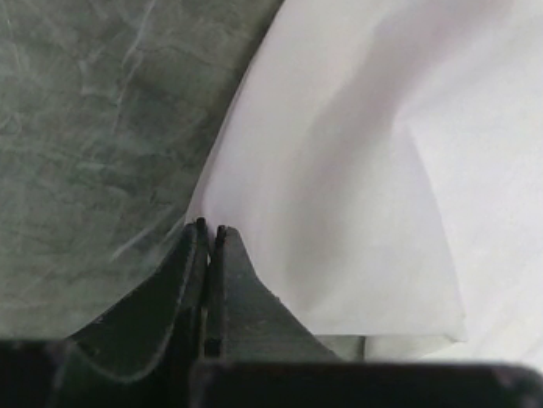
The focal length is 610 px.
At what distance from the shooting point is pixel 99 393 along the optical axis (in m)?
0.043

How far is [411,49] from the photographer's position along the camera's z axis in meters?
0.175

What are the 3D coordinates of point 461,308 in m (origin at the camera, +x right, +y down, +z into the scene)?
(0.069, 0.038, 0.229)

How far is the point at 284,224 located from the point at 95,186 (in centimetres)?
5.6

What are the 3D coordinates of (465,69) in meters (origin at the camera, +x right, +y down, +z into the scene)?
(0.058, -0.041, 0.185)

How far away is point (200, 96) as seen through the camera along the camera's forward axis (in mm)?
164

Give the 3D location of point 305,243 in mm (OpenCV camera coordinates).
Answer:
(10, 12, 189)

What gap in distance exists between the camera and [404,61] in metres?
0.176

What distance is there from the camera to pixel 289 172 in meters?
0.178

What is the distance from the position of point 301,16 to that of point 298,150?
0.038 m

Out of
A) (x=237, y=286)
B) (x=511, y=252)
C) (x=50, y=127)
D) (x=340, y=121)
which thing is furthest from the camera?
(x=511, y=252)

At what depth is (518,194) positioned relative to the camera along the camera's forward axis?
21.6 cm

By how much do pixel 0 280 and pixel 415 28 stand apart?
137mm

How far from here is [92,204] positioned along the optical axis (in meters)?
0.167

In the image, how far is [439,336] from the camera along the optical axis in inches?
9.05

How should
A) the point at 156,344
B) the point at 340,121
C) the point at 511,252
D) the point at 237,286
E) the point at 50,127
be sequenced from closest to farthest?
the point at 156,344 < the point at 237,286 < the point at 50,127 < the point at 340,121 < the point at 511,252

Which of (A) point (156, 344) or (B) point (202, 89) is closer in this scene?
(A) point (156, 344)

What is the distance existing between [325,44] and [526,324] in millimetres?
145

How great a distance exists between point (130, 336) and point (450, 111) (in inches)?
5.49

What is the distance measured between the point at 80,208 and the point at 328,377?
0.145m

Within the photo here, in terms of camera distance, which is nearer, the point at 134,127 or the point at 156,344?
the point at 156,344

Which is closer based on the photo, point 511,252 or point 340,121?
point 340,121

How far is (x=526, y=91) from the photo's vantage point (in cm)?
19.7
